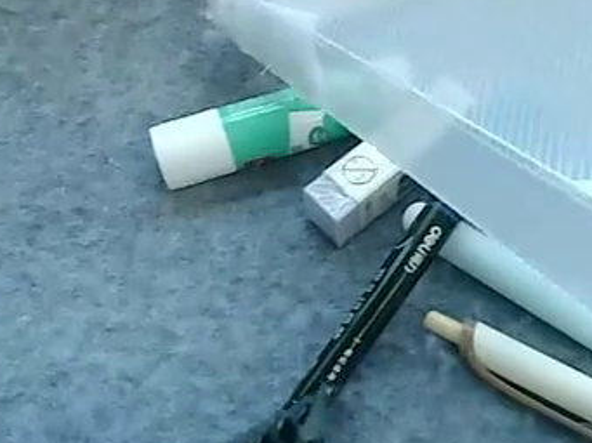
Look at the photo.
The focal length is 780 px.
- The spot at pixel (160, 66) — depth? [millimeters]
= 284
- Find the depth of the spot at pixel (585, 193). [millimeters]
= 140
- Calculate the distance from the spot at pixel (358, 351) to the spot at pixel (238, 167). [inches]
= 2.9
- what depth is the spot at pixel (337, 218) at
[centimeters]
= 23.2
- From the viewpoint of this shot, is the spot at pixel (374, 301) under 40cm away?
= Yes.
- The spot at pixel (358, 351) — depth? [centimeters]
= 21.3
